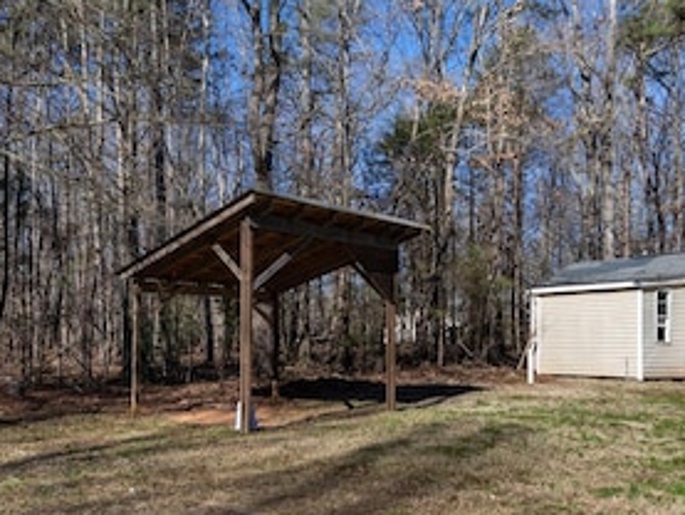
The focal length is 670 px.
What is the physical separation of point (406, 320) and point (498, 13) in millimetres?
8103

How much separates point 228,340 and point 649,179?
1692 cm

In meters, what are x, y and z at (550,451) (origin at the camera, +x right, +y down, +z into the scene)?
(2.05, 1.95, 6.58)

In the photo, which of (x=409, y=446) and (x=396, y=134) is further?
(x=396, y=134)

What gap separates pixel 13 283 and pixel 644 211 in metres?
22.1

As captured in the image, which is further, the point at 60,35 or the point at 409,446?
the point at 60,35

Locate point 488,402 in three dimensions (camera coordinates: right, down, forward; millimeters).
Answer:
(2289, 2334, 10560)

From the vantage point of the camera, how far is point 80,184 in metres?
9.47

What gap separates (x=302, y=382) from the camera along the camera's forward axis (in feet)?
46.3

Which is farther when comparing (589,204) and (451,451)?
(589,204)

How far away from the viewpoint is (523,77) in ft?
64.2

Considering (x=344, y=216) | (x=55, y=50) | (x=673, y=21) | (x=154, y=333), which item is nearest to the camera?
(x=344, y=216)

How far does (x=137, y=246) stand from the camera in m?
14.4

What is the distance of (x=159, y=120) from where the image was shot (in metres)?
9.46

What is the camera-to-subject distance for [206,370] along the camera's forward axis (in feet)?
53.9

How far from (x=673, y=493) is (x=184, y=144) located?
1468 centimetres

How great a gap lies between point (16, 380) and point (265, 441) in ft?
23.8

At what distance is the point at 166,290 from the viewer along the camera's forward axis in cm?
1088

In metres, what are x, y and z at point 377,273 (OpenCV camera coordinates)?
(0.50, 0.30, 10.21)

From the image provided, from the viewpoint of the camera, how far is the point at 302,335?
17223 millimetres

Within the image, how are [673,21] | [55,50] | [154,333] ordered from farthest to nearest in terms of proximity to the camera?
1. [673,21]
2. [154,333]
3. [55,50]

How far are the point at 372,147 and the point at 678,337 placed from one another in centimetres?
1041

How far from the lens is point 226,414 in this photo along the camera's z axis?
31.0 ft
